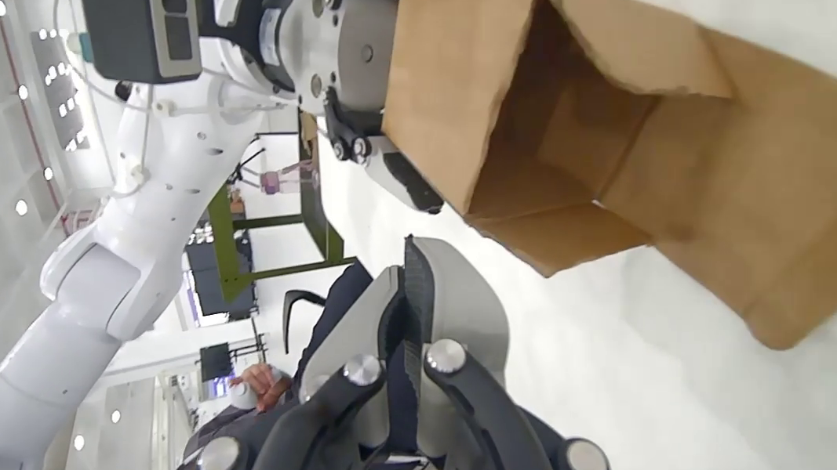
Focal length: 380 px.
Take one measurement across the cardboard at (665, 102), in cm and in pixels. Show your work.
True size ≈ 8.3 cm
Edges: (618, 250), (692, 21)
Apparent size = √((692 − 618)² + (250 − 21)²) = 241 px
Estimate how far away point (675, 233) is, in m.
0.148
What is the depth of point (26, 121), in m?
5.164
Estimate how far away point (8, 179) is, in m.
4.859
